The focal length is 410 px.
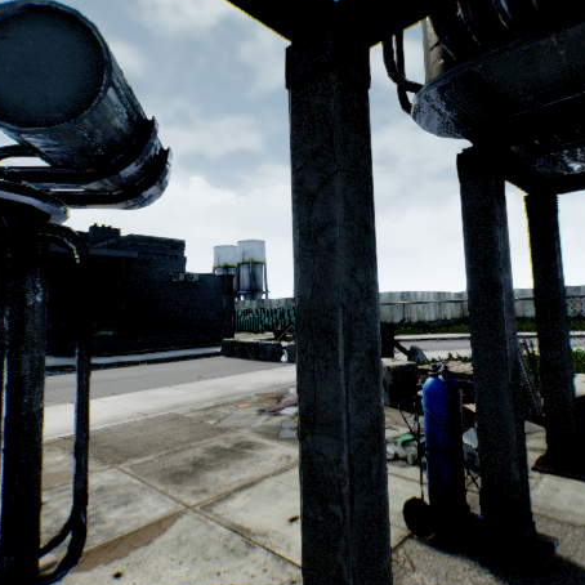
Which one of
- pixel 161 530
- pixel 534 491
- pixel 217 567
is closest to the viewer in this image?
pixel 217 567

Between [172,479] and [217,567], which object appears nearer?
[217,567]

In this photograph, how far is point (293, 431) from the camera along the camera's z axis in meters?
7.27

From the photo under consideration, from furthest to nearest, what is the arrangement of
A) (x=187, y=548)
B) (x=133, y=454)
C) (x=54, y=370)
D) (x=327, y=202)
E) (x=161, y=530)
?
(x=54, y=370) → (x=133, y=454) → (x=161, y=530) → (x=187, y=548) → (x=327, y=202)

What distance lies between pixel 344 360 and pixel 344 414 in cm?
24

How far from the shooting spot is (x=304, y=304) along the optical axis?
6.71 feet

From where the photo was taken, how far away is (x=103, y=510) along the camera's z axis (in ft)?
15.3

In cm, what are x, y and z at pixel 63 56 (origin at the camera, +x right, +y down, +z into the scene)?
(-132, -137, 238)

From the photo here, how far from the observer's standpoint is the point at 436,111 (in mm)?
3508

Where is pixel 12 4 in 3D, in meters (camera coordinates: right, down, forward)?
(-1.58, -1.64, 2.33)

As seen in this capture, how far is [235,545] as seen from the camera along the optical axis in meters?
3.85

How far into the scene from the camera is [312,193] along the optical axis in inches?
79.3

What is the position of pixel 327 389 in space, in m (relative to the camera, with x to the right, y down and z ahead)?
(0.17, 0.45, 1.94)

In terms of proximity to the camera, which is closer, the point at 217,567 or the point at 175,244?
the point at 217,567

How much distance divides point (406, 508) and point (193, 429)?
4.69 m

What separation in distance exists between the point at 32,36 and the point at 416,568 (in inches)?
178

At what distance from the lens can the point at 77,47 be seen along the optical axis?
7.84 feet

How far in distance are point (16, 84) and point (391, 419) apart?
7241 millimetres

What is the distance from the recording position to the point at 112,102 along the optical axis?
2.46 meters

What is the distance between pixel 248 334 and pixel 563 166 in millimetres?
34430

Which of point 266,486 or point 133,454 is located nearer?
point 266,486

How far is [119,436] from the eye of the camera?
7466 mm

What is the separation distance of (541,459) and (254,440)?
4130 millimetres
